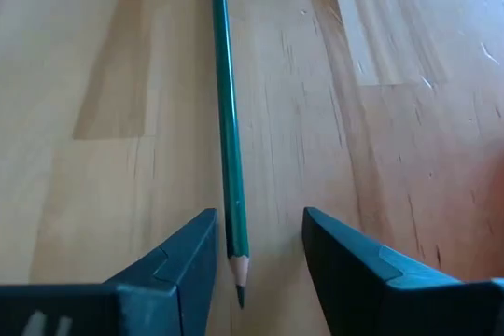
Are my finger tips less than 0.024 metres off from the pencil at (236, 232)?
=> Yes
